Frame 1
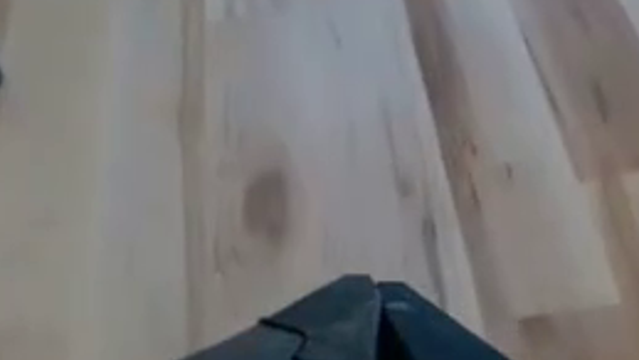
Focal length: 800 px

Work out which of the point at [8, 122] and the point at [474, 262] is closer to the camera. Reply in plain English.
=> Comparing the point at [8, 122] and the point at [474, 262], the smaller distance from the camera belongs to the point at [474, 262].
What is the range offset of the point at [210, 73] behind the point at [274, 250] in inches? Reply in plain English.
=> Along the optical axis, the point at [210, 73] lies beyond the point at [274, 250] by 2.3 in.
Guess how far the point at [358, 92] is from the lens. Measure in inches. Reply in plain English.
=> Measured from the camera, the point at [358, 92] is 12.6 in away.
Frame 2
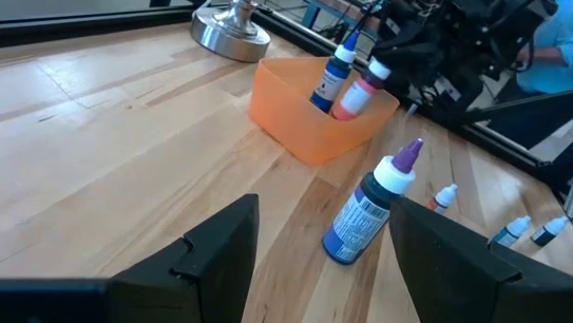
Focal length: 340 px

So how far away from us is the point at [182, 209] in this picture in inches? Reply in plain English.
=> The distance from the camera to the point at [182, 209] is 10.6 in.
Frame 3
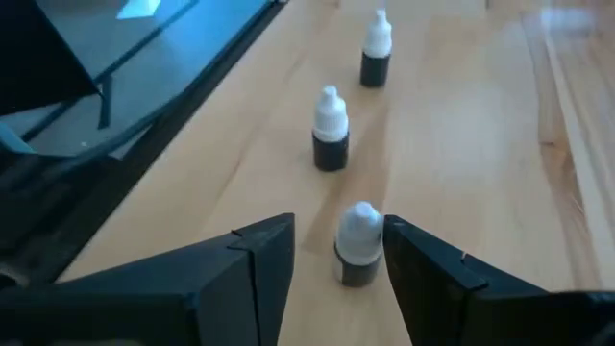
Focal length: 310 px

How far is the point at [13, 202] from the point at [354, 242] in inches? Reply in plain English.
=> The straight-line distance between the point at [13, 202] and the point at [354, 242] is 5.4 in.
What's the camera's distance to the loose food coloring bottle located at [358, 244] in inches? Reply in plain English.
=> In this image, the depth of the loose food coloring bottle located at [358, 244] is roughly 4.4 in.
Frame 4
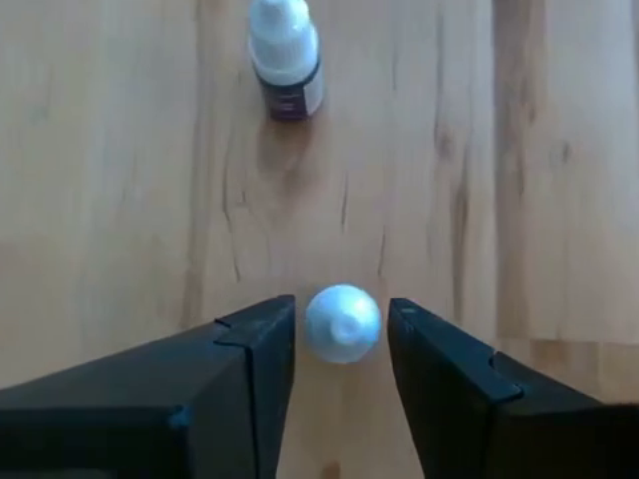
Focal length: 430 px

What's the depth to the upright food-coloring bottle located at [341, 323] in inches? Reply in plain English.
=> Seen from the camera, the upright food-coloring bottle located at [341, 323] lies at a depth of 4.3 in.
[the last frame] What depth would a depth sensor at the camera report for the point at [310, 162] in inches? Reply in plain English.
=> From the lens, the point at [310, 162] is about 5.4 in away.
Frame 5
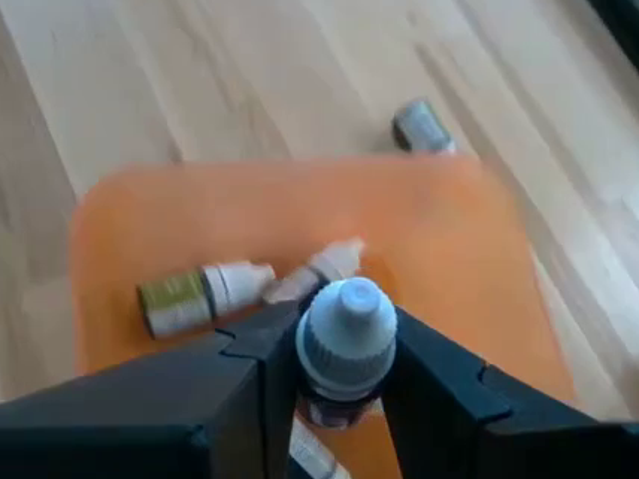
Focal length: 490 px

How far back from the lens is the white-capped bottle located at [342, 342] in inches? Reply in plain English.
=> The depth of the white-capped bottle located at [342, 342] is 3.1 in.
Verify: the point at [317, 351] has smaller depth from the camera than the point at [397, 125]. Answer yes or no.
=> Yes
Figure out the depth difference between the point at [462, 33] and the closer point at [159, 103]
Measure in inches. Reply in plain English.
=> Seen from the camera, the point at [462, 33] lies further off than the point at [159, 103] by about 2.7 in.
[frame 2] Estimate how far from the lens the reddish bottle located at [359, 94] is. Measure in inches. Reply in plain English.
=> The estimated depth of the reddish bottle located at [359, 94] from the camera is 17.7 in.
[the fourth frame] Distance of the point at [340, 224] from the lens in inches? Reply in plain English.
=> The distance from the camera to the point at [340, 224] comes out to 5.3 in.
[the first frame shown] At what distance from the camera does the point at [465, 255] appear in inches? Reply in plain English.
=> The depth at the point at [465, 255] is 10.6 in.
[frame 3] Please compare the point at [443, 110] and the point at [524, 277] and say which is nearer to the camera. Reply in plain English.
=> Between the point at [443, 110] and the point at [524, 277], the one closer to the camera is the point at [524, 277].
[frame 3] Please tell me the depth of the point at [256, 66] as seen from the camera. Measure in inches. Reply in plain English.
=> The point at [256, 66] lies at roughly 9.3 in from the camera.
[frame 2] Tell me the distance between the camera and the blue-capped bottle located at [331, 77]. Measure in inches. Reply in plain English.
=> The z-distance from the camera to the blue-capped bottle located at [331, 77] is 18.3 in.
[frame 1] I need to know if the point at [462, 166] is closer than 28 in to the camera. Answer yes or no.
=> Yes
